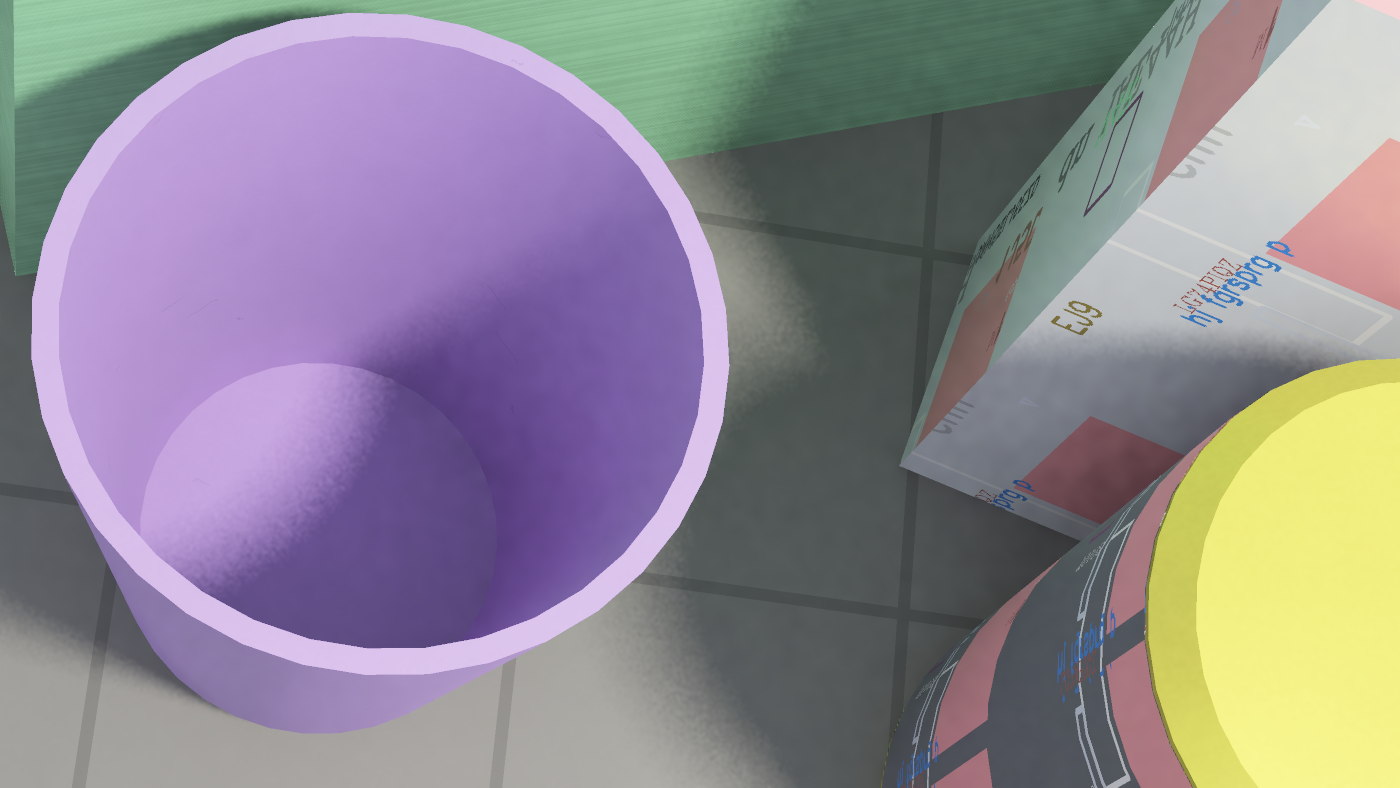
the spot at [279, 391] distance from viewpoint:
45 centimetres
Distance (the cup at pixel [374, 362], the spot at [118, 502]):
5 centimetres
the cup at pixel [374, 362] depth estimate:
45 centimetres
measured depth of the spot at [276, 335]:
44 centimetres
